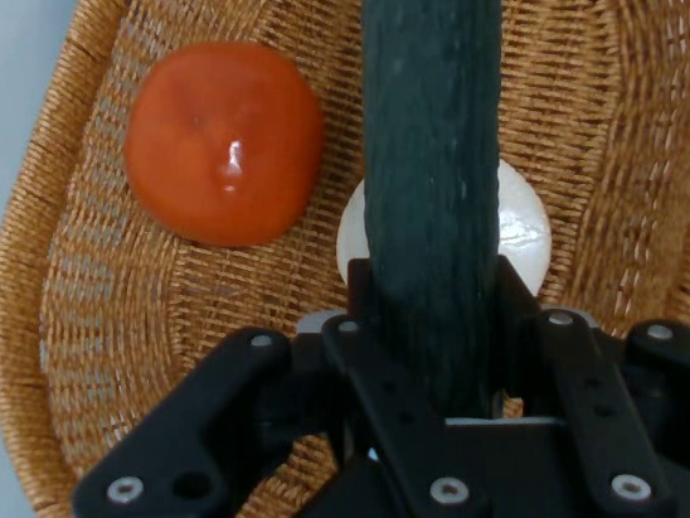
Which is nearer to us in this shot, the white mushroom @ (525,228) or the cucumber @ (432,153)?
Should be the cucumber.
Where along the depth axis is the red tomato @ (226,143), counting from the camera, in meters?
Looks like 0.297 meters.
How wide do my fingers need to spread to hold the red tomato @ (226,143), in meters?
0.081 meters, roughly.
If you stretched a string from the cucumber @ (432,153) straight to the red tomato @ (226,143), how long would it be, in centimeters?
Best guess: 15.2 centimeters.
